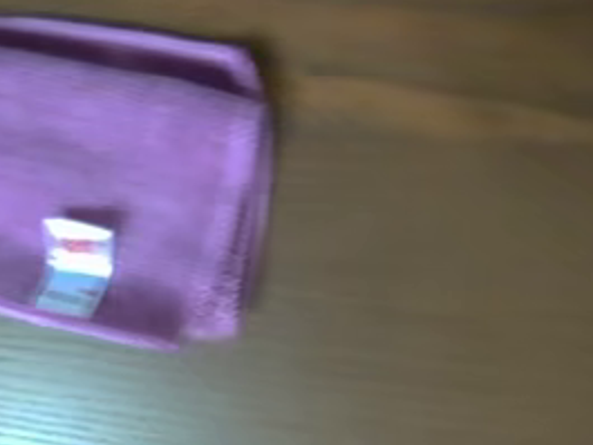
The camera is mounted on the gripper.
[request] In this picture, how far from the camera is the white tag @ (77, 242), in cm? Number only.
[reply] 27.8
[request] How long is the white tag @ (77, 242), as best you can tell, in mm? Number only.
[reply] 36
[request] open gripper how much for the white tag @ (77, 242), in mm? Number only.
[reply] 24
